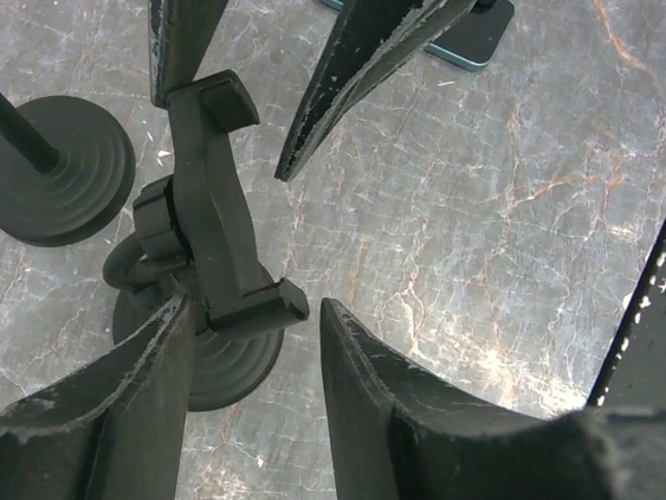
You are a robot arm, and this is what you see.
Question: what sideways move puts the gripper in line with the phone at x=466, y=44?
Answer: Right by 15.7 centimeters.

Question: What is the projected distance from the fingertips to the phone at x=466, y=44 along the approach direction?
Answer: 27.9 centimeters.

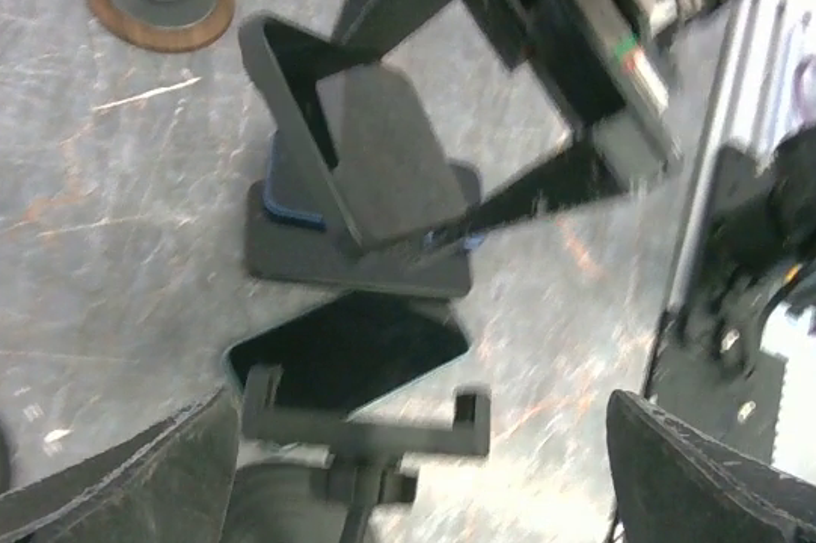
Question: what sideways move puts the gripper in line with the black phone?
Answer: Left by 3.5 centimeters.

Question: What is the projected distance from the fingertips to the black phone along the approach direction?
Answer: 17.4 centimeters.

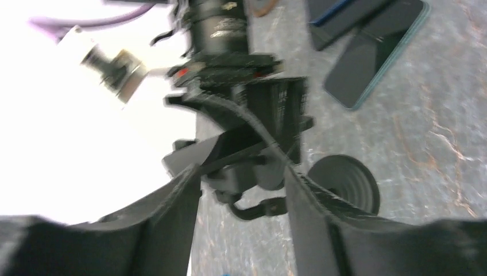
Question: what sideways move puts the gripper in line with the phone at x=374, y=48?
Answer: Right by 17.0 centimeters.

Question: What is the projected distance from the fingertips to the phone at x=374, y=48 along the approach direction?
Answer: 21.5 centimeters.

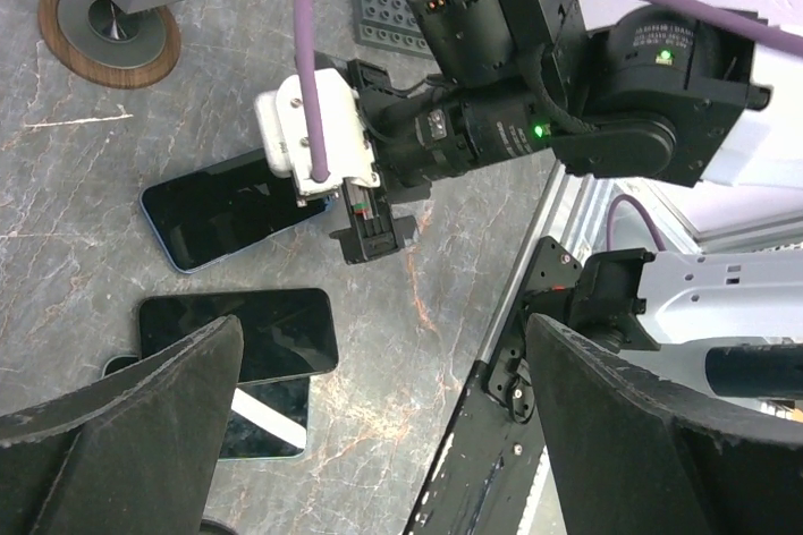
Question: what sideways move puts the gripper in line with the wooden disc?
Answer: Left by 19.8 centimeters.

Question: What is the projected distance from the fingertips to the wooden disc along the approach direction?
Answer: 25.9 centimeters.

